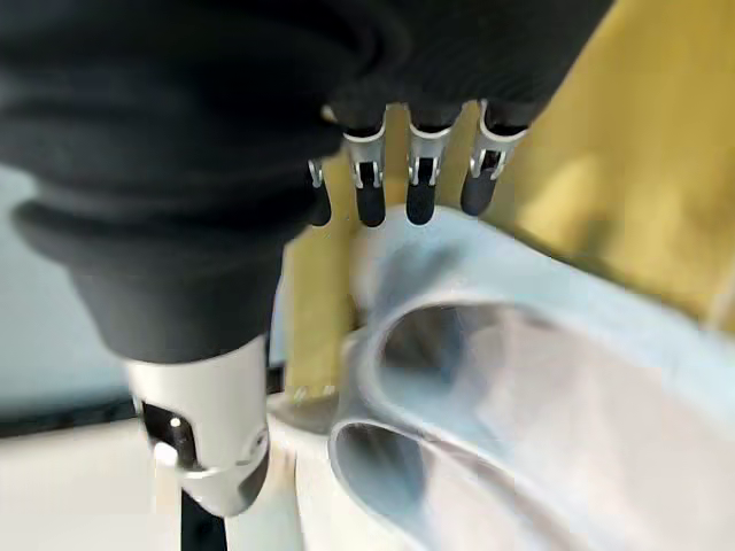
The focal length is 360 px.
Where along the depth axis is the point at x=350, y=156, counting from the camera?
Maybe 118 millimeters.
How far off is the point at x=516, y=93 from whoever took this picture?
Close to 74 millimeters.
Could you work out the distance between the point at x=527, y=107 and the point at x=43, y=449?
About 286 millimeters, straight-line.
